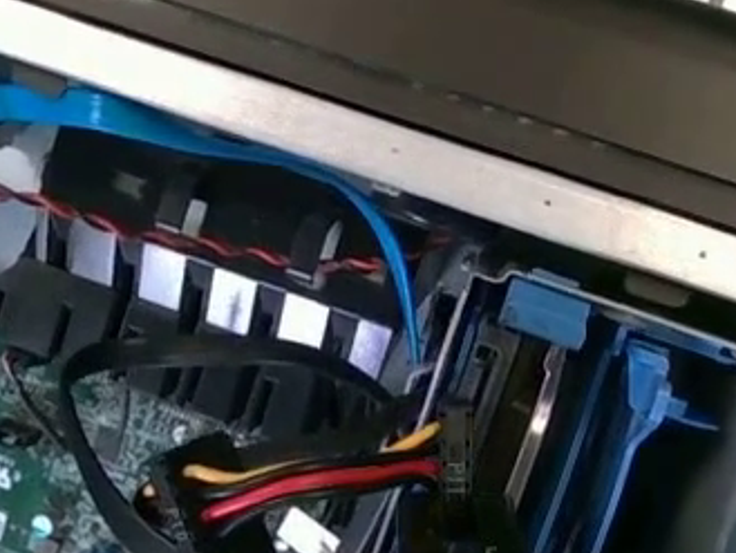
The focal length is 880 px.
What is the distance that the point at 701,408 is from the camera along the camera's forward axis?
19.8 cm

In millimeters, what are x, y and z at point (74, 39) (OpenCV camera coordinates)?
(-55, -44, 166)

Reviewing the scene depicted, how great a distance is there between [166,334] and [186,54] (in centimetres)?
10.4

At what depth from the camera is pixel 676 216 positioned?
5.99 inches

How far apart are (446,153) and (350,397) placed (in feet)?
0.341

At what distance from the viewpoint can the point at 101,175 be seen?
24.0 cm

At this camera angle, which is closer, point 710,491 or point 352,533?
point 710,491

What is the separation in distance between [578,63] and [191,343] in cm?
13.7

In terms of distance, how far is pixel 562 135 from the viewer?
15.3cm

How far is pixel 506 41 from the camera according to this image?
15.2 centimetres

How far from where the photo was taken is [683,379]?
0.657 ft

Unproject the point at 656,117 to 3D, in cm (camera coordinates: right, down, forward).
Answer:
(4.9, -2.7, 14.9)

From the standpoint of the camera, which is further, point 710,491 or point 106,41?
point 710,491

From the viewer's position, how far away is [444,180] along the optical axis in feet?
0.514

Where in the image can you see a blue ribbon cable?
[231, 148]

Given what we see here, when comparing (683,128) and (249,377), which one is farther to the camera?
(249,377)

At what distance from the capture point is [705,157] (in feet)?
0.486

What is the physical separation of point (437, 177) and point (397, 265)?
59 mm

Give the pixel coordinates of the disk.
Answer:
(486,469)
